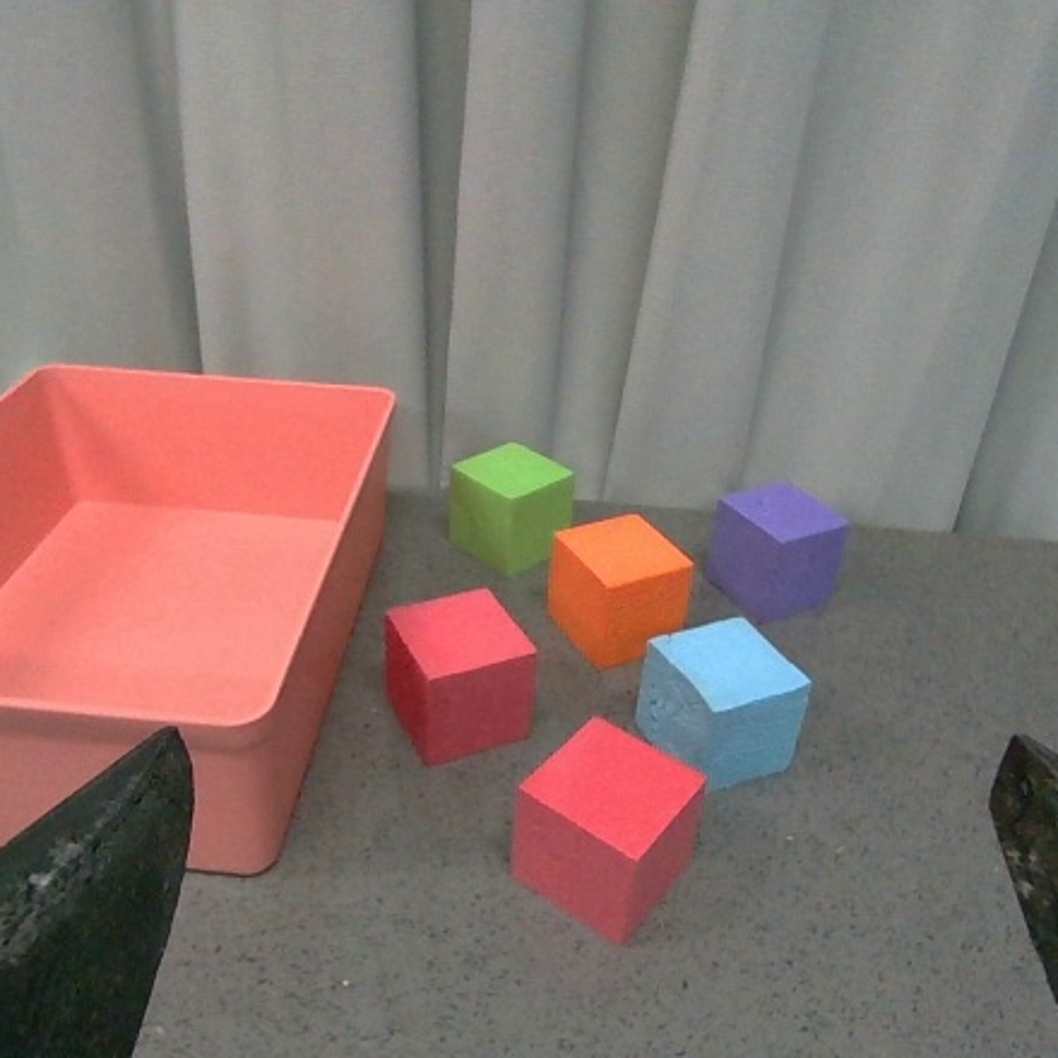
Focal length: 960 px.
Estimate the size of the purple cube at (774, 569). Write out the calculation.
Actual size ≈ 9.2 cm
Edges: (767, 618), (787, 484)
Size in the image = √((787 − 767)² + (618 − 484)²) = 135 px
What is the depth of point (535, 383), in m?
0.683
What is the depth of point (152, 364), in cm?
70.0
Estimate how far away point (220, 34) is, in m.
0.572
